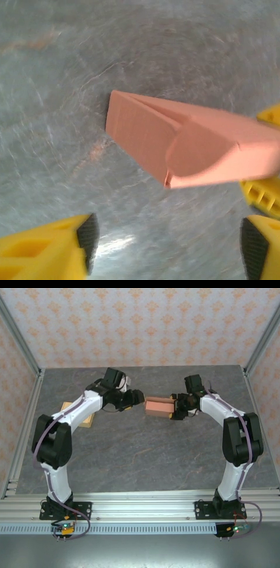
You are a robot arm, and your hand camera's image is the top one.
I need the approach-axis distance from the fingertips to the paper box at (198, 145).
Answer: 4.1 cm more.
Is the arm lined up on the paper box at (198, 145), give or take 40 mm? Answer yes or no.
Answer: Yes.
